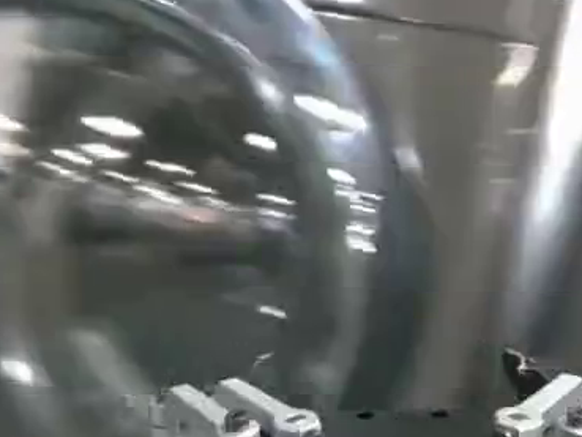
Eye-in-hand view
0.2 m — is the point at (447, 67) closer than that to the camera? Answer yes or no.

No.

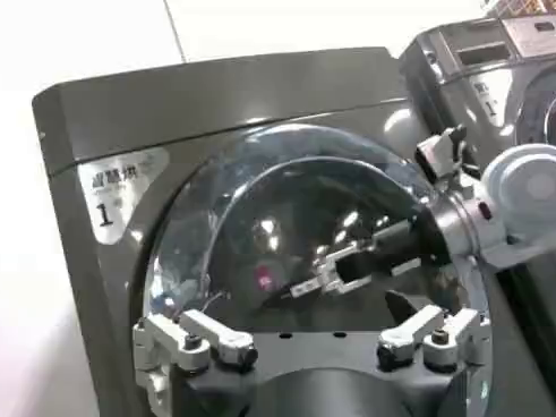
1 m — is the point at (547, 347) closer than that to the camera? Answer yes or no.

Yes.

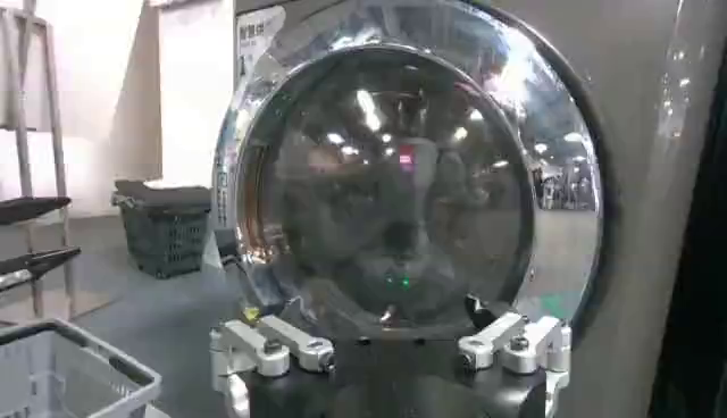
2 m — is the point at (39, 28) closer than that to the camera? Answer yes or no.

Yes.

